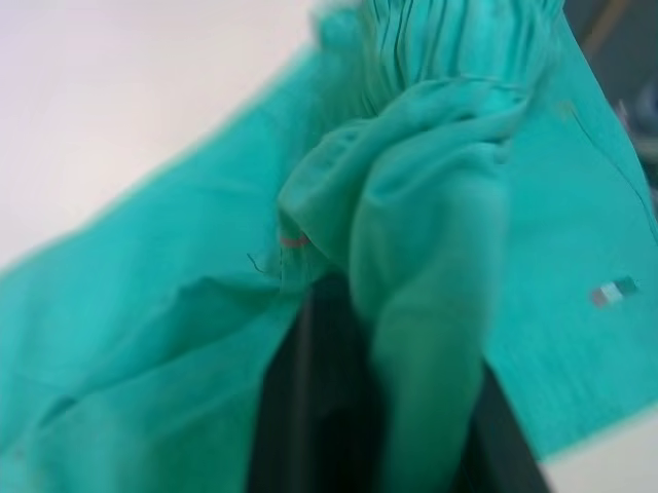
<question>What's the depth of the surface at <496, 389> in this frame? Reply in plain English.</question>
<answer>The surface at <496, 389> appears at a camera distance of 6.5 cm.</answer>
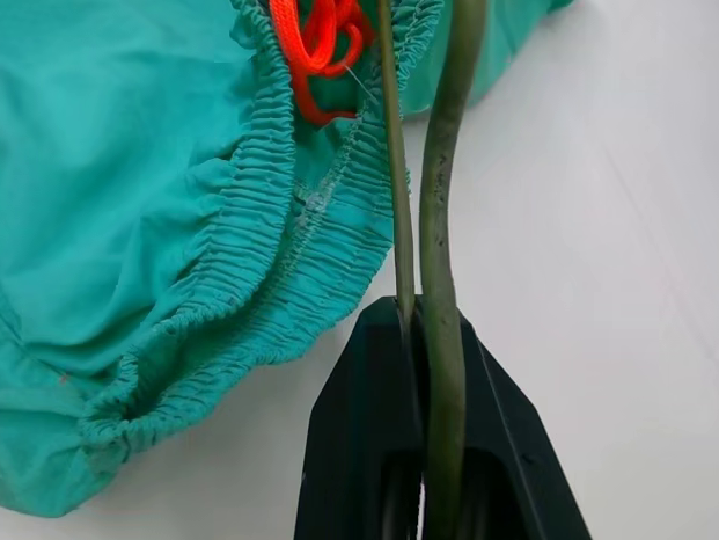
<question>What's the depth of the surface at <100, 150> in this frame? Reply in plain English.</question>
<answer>The surface at <100, 150> appears at a camera distance of 14.4 cm.</answer>
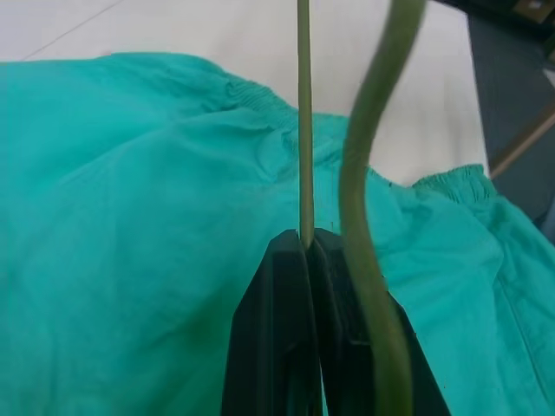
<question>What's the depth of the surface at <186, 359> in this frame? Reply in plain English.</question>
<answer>The surface at <186, 359> appears at a camera distance of 14.6 cm.</answer>
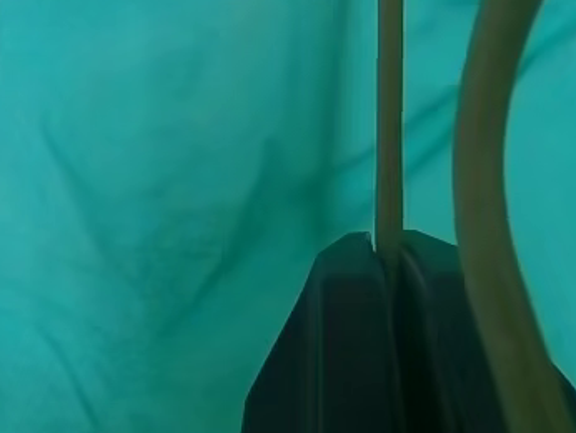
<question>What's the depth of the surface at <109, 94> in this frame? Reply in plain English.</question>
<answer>The surface at <109, 94> appears at a camera distance of 18.8 cm.</answer>
